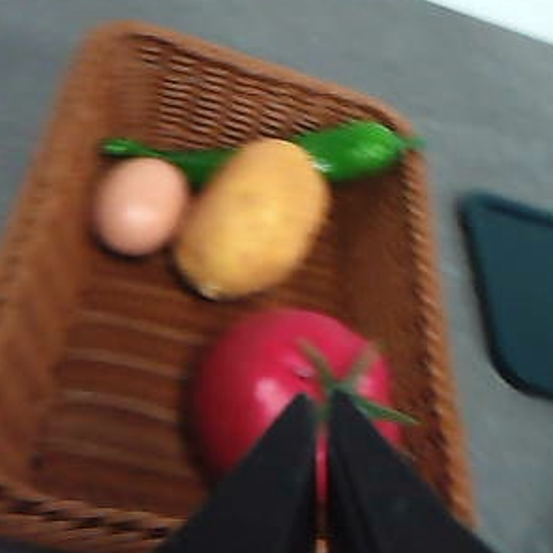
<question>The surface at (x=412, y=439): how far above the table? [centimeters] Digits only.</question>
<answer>5.0</answer>
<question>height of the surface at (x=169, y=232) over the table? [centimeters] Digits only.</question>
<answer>3.8</answer>
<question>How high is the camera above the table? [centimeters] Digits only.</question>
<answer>32.6</answer>
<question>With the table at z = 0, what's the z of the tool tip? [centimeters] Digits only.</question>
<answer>22.9</answer>
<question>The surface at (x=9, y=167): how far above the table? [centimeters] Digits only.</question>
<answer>0.0</answer>
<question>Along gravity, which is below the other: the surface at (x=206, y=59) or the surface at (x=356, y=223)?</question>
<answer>surface at (x=356, y=223)</answer>
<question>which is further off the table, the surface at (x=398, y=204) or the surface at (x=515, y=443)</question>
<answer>surface at (x=398, y=204)</answer>
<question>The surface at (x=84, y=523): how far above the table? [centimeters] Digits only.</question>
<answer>6.3</answer>
